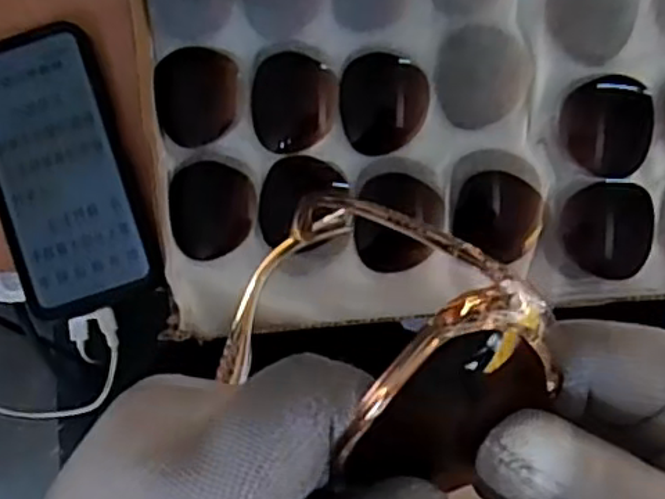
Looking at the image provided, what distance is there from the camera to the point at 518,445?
0.184 meters

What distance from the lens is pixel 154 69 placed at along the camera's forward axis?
1.490 feet

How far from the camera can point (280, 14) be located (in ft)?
1.462

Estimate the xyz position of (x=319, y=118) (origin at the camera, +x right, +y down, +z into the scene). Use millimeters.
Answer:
(-8, -80, 485)

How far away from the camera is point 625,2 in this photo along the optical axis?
1.418 feet

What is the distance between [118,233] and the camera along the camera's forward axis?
0.463 metres

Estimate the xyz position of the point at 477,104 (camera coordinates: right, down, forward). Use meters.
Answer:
(0.080, -0.080, 0.439)

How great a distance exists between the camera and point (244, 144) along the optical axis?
1.448ft

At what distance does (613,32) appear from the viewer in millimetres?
435

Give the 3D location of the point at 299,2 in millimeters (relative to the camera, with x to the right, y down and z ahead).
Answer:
(-18, -137, 444)

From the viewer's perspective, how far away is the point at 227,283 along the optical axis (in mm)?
447

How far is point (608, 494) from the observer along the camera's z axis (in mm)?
183
